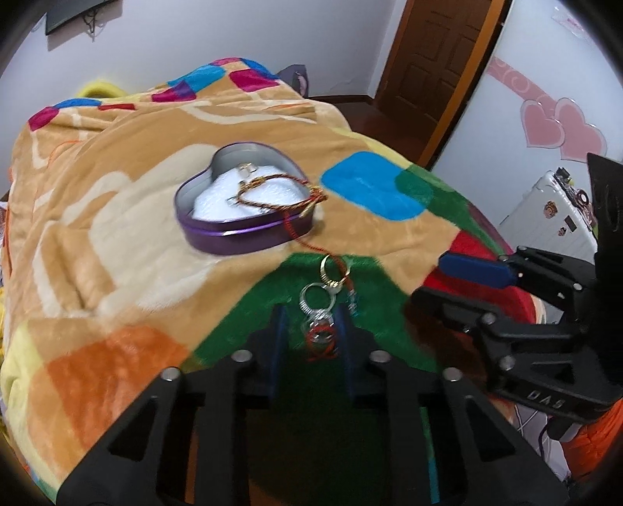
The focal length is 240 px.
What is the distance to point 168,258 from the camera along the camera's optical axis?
0.497ft

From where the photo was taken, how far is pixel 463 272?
0.463 feet

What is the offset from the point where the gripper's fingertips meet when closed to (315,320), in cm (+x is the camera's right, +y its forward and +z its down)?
(0.2, 0.7, 0.6)

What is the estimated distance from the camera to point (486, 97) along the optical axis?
658 mm

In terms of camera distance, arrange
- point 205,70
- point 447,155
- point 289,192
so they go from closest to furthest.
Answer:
point 289,192
point 205,70
point 447,155

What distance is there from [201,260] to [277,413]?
4.37 inches

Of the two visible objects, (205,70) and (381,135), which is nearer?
(205,70)

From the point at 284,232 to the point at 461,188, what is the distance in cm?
117.2

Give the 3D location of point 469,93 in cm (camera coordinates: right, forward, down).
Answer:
(69.2, 70.8, -69.0)

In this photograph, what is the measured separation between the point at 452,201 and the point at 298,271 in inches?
8.49

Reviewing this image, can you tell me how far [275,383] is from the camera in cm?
7.0

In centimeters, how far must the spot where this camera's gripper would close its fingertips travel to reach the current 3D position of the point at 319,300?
1.7

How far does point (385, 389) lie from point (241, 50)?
154.6 centimetres

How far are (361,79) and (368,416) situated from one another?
7.285 feet

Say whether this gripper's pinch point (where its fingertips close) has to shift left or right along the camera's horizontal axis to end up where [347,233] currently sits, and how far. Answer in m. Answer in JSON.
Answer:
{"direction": "right", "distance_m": 0.027}

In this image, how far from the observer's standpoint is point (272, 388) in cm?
6.7

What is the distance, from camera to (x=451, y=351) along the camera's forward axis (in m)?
0.133

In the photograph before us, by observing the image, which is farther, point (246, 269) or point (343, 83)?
point (343, 83)

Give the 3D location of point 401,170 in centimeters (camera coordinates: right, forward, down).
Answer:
(10.6, 25.9, -9.6)

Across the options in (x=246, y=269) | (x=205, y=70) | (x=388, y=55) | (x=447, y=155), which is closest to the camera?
(x=246, y=269)

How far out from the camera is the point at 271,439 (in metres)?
0.091

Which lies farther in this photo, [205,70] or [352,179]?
[205,70]

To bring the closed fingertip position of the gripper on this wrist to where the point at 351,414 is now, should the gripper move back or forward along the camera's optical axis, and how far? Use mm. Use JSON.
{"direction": "back", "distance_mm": 24}

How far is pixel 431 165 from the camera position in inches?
42.47

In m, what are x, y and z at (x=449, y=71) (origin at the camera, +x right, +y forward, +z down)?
(0.957, 1.108, -1.256)

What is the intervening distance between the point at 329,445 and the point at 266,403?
6.4cm

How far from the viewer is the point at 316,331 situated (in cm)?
13.4
